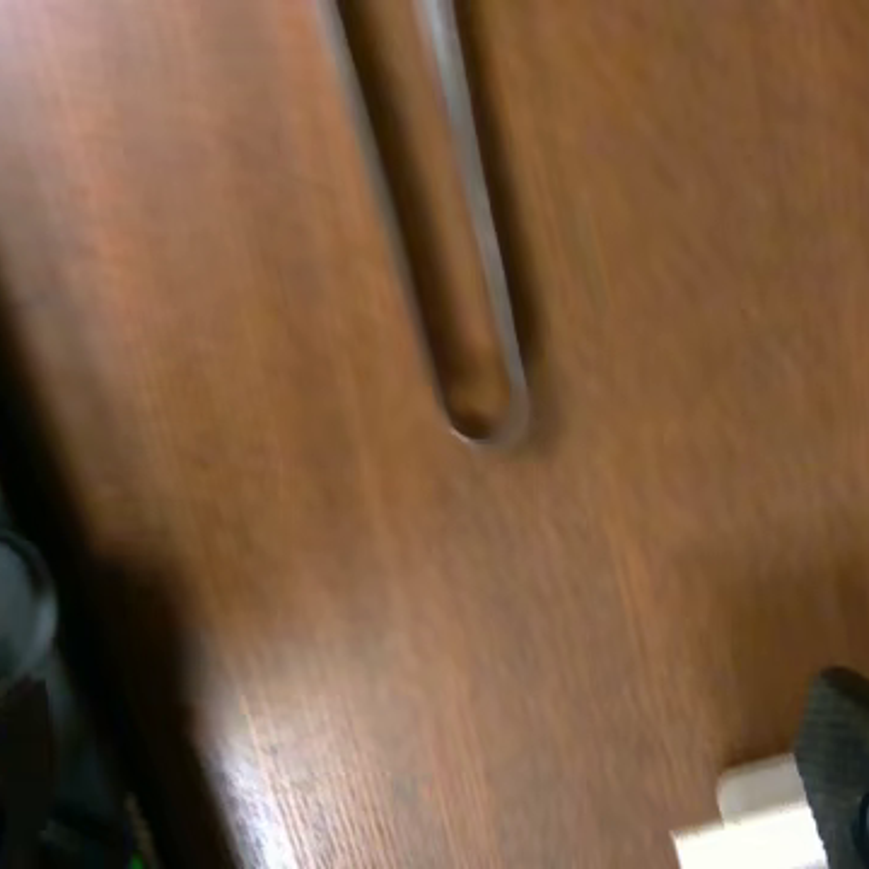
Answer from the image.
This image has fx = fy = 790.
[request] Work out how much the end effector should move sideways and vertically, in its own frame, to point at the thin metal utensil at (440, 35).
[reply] right 0.2 cm, then up 7.6 cm
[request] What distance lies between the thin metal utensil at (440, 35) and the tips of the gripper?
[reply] 16.1 cm
